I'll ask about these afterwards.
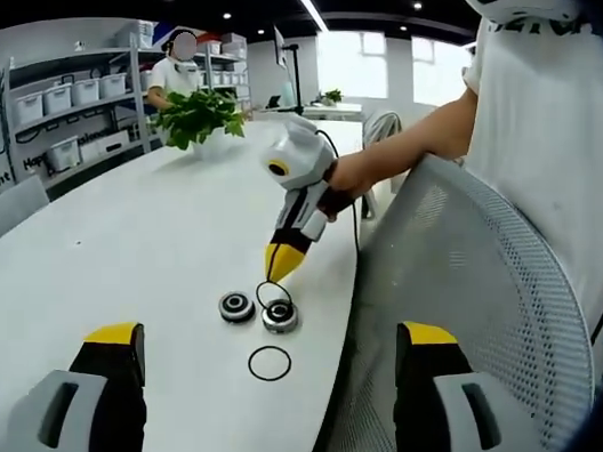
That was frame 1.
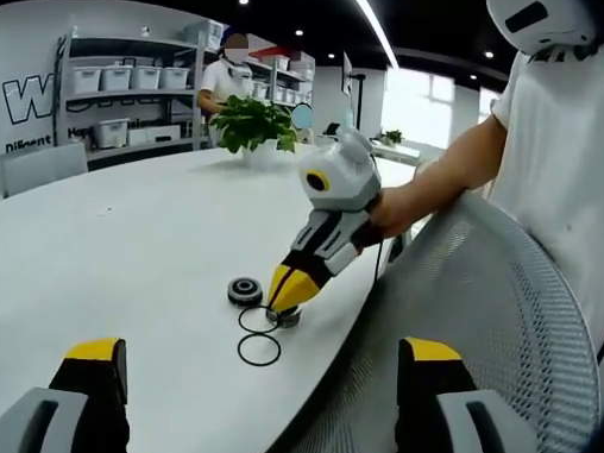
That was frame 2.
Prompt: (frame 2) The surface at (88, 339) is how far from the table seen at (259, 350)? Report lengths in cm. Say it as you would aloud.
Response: Twenty centimetres

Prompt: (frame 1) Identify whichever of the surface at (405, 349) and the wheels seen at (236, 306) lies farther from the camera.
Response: The wheels seen at (236, 306)

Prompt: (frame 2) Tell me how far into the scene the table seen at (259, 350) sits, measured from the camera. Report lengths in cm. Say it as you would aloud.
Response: Twenty-four centimetres

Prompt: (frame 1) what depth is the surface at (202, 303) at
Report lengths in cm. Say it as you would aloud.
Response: Twenty-nine centimetres

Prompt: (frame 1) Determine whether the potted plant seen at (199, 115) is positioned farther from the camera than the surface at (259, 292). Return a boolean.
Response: True

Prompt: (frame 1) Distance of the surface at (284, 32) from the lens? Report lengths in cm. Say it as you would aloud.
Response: Four hundred forty-three centimetres

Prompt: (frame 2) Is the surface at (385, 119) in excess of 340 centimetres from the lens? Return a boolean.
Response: True

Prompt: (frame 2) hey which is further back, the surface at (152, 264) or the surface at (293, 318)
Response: The surface at (152, 264)

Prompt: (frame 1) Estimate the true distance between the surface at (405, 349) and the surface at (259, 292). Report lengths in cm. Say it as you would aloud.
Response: Twenty-five centimetres

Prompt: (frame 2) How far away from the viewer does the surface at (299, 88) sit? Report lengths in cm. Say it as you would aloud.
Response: Four hundred forty-three centimetres

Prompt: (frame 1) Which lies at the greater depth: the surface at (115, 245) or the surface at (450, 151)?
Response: The surface at (115, 245)

